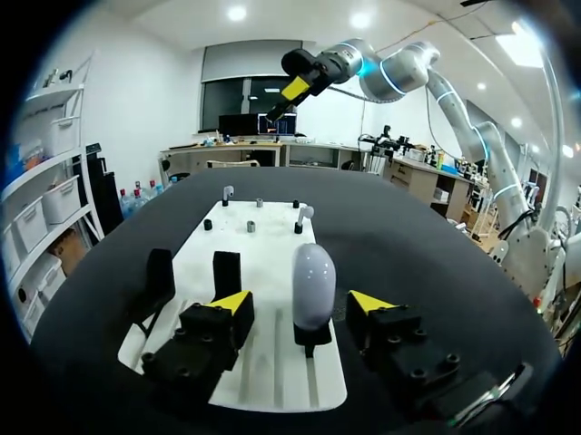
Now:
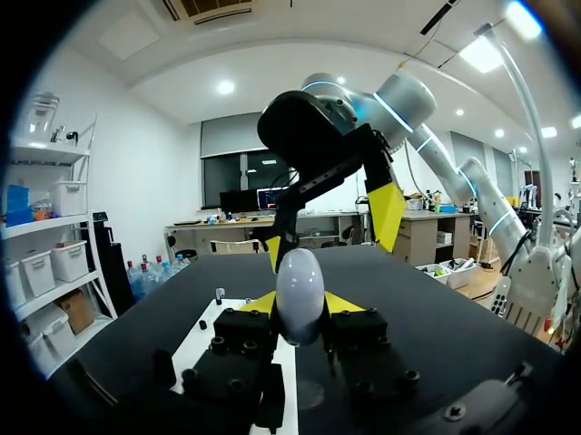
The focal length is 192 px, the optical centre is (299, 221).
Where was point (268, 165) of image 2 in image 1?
[270, 93]
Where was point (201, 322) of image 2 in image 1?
[205, 221]
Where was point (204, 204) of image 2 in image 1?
[202, 127]
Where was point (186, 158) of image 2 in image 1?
[186, 83]
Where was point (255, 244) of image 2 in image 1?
[253, 164]
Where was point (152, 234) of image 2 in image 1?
[146, 160]
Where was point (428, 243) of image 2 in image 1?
[424, 195]
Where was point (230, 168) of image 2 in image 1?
[231, 92]
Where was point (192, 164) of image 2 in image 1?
[192, 89]
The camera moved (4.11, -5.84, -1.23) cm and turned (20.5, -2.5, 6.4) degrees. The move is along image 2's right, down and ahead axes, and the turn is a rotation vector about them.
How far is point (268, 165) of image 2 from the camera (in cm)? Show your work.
Same point in image 1: (270, 93)
Lens distortion: too large to triangulate
Depth ≈ 297.8 cm
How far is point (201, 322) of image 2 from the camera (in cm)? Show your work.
Same point in image 1: (205, 221)
Lens distortion: too large to triangulate
Depth ≈ 23.6 cm
